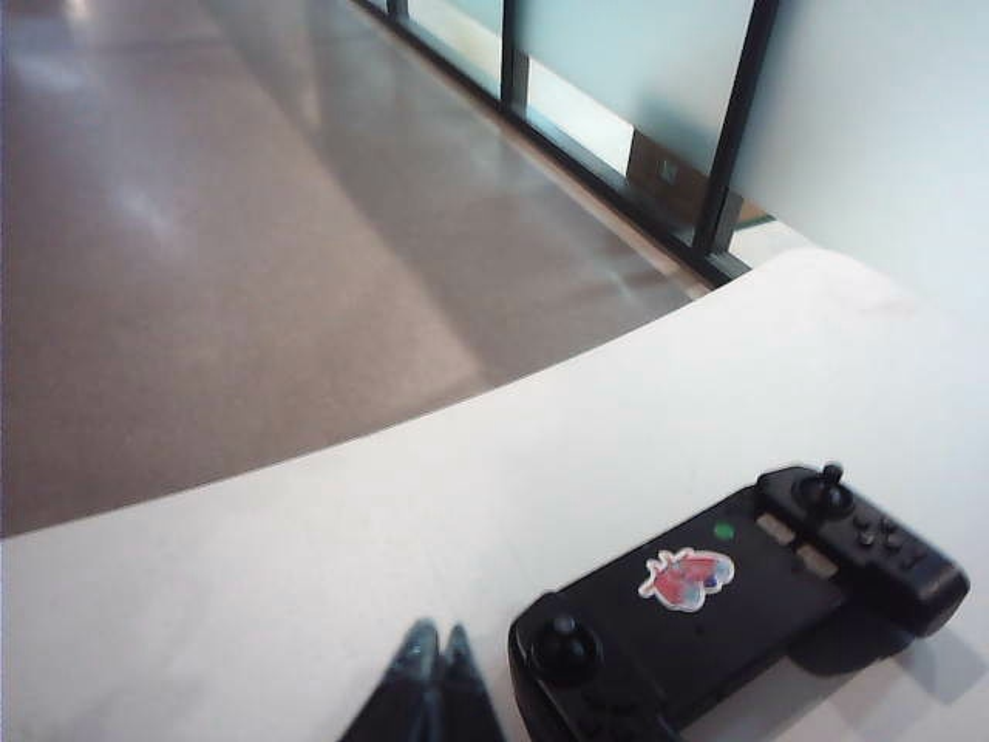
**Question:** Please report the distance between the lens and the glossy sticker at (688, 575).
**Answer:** Around 35.5 cm.

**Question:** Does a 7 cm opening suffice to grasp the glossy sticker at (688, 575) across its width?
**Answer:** yes

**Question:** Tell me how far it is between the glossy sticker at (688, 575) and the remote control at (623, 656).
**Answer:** Close to 6.3 cm.

